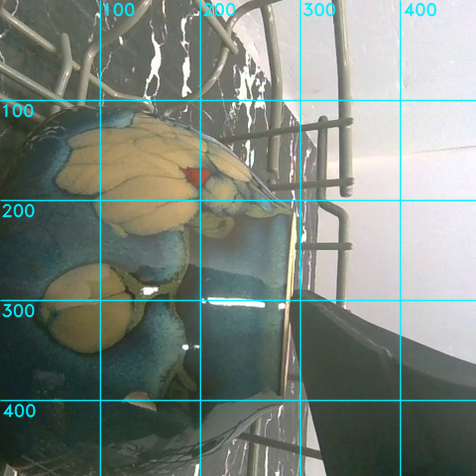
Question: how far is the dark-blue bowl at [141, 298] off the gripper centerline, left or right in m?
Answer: Roughly 0.005 metres to the left.

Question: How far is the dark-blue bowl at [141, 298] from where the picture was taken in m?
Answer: About 0.087 metres.

